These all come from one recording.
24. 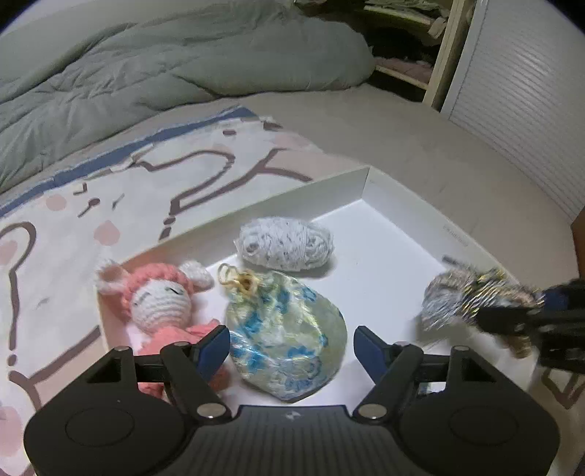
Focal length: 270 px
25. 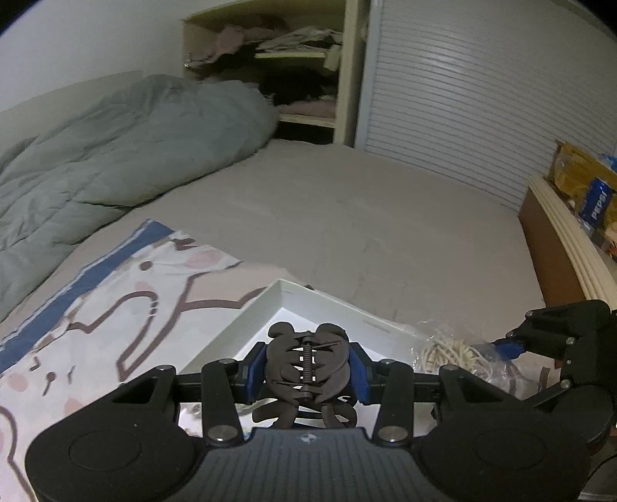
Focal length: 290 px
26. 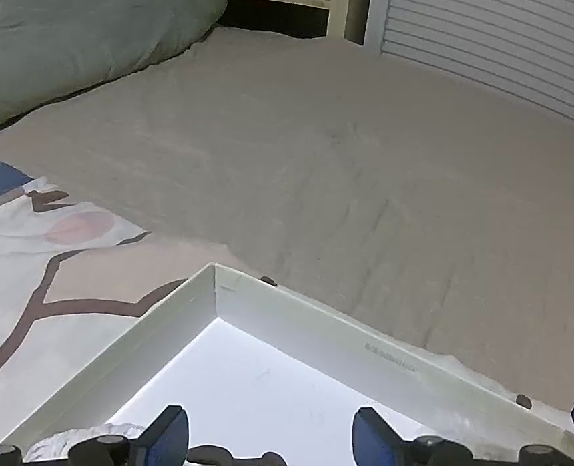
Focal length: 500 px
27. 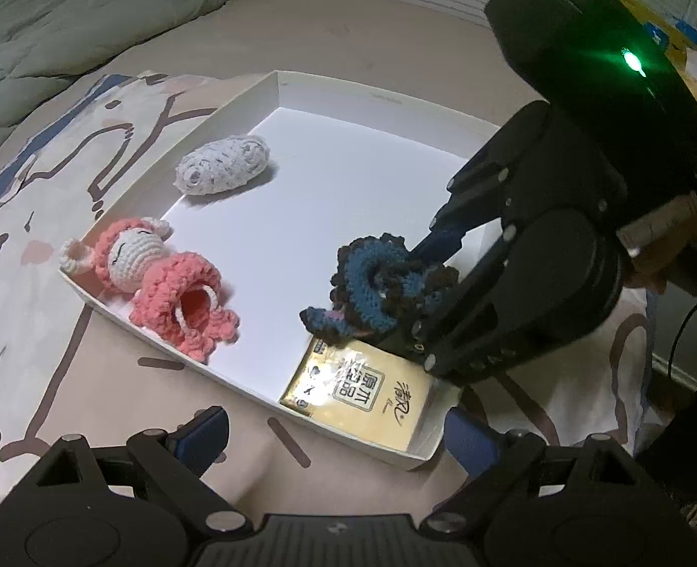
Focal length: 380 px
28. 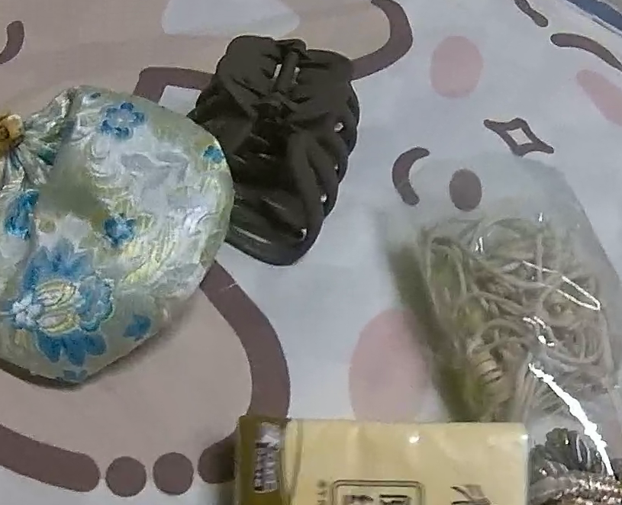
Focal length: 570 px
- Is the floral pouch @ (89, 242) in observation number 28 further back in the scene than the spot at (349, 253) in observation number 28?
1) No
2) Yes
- 1) No
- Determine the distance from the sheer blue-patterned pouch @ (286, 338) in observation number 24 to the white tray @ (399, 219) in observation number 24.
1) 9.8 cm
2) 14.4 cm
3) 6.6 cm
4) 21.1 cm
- 4) 21.1 cm
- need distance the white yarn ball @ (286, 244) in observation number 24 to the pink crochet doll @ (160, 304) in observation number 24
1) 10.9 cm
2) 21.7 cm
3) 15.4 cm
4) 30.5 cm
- 1) 10.9 cm
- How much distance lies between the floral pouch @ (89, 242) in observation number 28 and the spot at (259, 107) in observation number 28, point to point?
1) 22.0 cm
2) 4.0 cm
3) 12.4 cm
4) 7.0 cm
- 4) 7.0 cm
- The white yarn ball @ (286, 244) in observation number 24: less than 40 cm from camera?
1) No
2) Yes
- 2) Yes
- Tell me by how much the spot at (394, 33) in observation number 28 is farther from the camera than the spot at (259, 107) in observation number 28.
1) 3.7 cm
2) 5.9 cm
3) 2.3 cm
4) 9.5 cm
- 4) 9.5 cm
